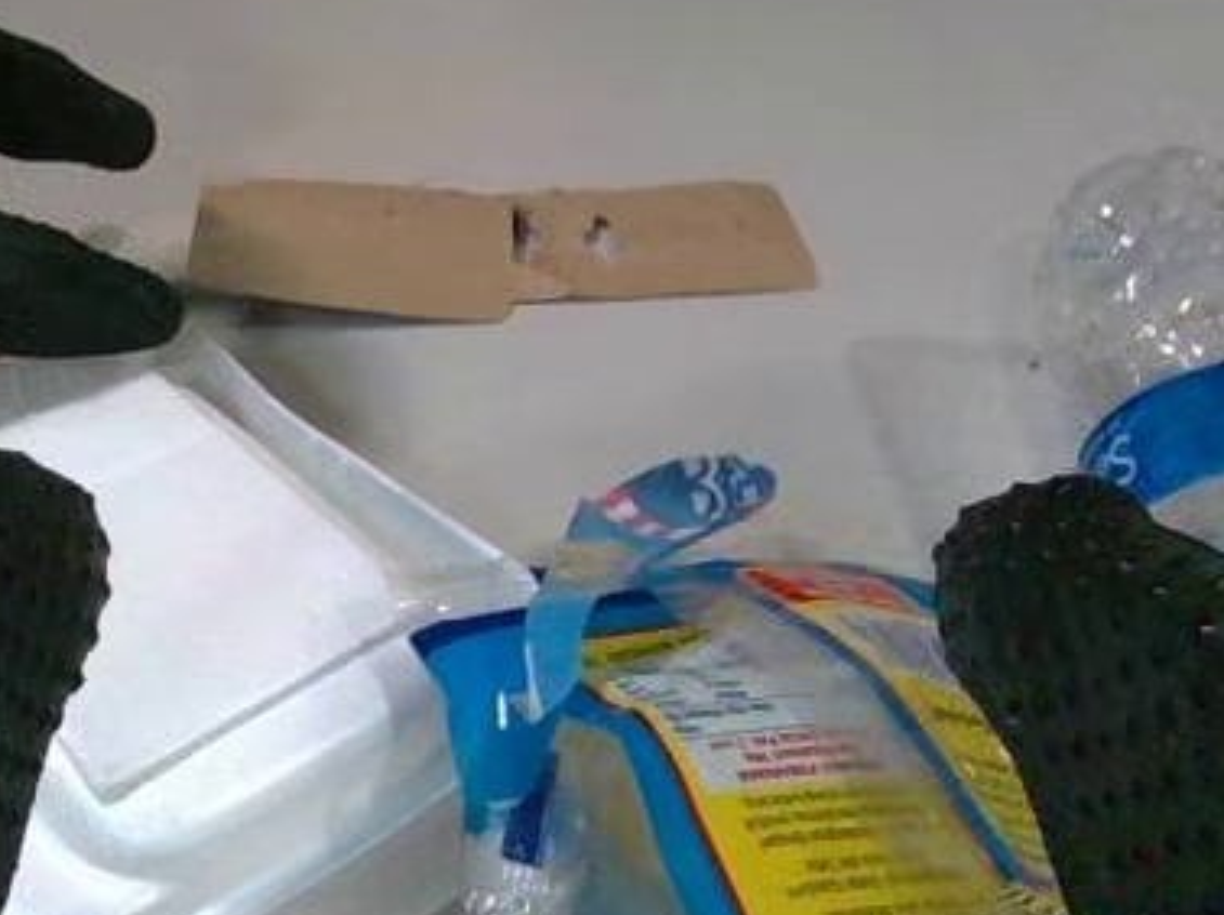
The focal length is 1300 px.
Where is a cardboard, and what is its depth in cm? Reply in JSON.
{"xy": [420, 254], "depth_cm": 33.0}
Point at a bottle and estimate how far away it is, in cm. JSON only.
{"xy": [1199, 322], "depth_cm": 22.1}
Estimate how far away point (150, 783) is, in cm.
17.0
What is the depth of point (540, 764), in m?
0.162
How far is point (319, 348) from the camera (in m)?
0.310
